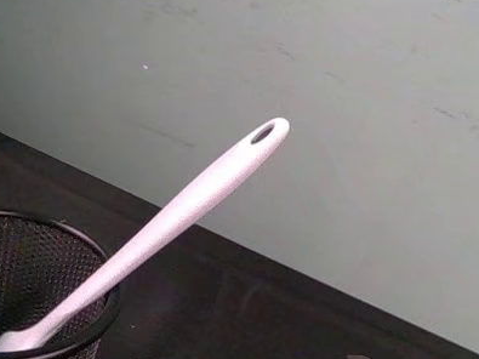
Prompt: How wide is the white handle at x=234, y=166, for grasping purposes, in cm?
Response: about 1.1 centimetres

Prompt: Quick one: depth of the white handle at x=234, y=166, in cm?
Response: about 17.3 centimetres

